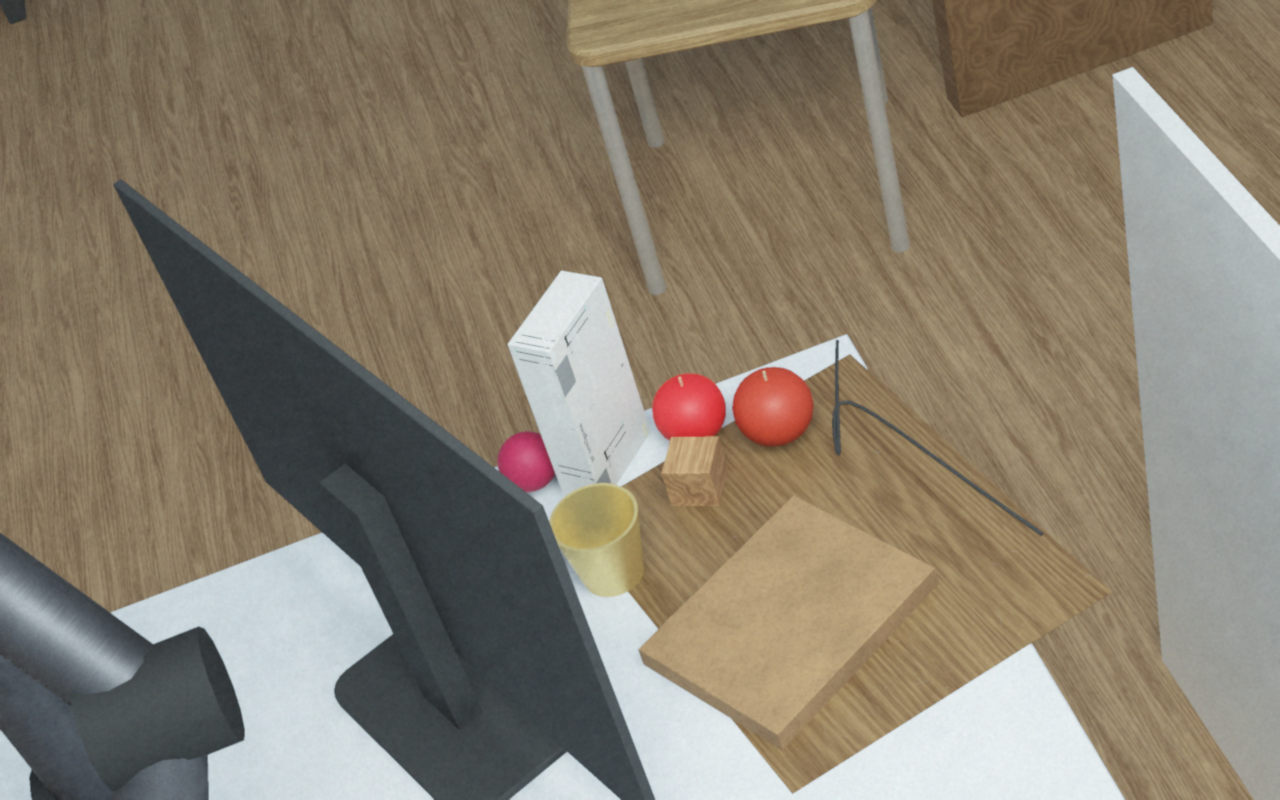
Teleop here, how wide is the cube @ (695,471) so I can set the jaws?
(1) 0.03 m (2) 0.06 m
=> (2) 0.06 m
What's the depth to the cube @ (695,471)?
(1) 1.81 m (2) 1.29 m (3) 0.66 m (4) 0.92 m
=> (1) 1.81 m
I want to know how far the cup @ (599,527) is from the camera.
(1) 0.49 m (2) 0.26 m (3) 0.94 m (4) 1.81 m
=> (4) 1.81 m
